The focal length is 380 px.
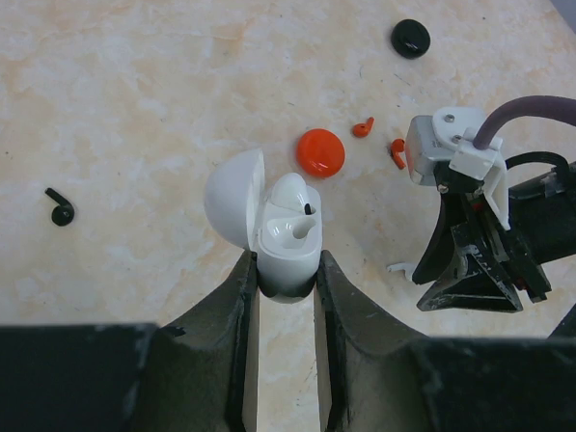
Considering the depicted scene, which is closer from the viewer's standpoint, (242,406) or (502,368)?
(502,368)

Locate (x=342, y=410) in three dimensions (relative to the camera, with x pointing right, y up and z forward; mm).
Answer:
(11, -39, 76)

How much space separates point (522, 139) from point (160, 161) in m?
0.448

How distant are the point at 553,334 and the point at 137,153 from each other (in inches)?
18.75

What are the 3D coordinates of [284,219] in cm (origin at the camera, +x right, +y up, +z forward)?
(-0.1, -0.1, 12.2)

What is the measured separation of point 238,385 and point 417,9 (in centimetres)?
54.3

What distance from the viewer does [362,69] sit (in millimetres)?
430

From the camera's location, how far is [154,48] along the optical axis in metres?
0.355

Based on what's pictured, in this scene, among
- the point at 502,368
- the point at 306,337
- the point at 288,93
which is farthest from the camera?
the point at 288,93

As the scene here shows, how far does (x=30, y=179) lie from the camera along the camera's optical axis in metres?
0.291

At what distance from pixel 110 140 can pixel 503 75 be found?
0.500m

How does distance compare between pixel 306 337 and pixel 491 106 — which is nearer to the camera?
pixel 306 337

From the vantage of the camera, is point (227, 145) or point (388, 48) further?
point (388, 48)

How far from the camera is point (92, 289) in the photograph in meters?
0.285

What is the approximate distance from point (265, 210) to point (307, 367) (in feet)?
0.775

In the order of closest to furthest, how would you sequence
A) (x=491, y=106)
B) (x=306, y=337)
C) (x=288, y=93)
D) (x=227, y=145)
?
(x=306, y=337)
(x=227, y=145)
(x=288, y=93)
(x=491, y=106)

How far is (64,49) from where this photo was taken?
32.7 cm

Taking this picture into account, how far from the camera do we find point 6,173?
0.941 ft

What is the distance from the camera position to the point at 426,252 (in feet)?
1.064

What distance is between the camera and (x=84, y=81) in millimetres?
325

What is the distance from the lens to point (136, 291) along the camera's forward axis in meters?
0.294

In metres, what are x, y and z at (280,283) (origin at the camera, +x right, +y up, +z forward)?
(-0.002, -0.021, 0.117)
